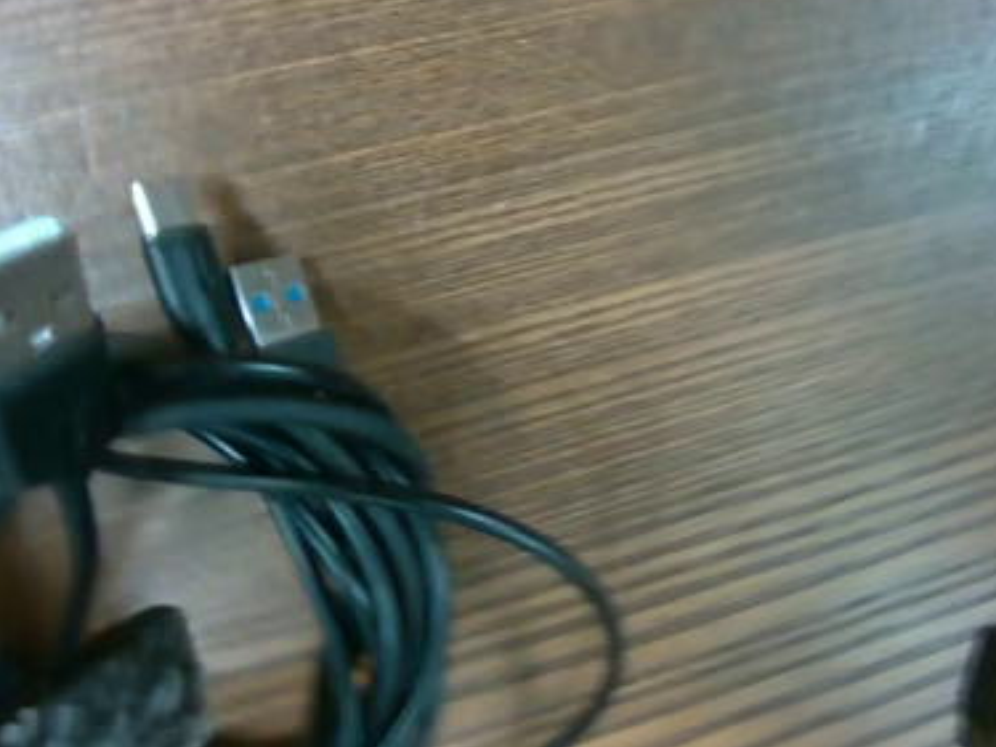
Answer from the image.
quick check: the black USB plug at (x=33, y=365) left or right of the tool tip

Left

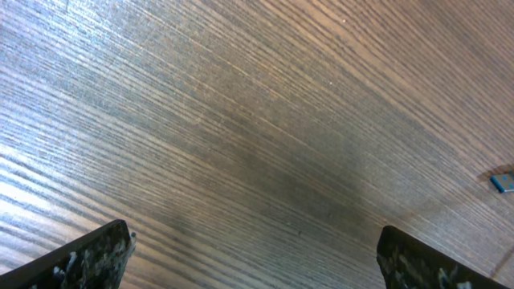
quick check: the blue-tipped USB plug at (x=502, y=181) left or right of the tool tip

Right

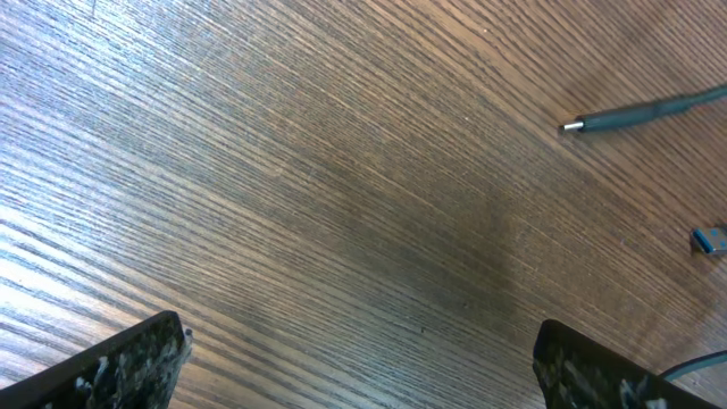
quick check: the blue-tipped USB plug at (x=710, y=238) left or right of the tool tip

Right

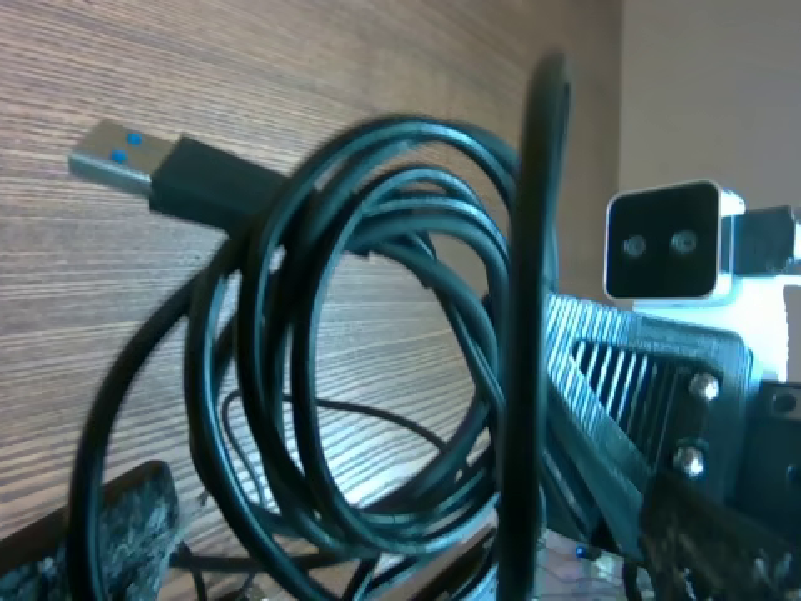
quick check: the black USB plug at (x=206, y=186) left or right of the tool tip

Left

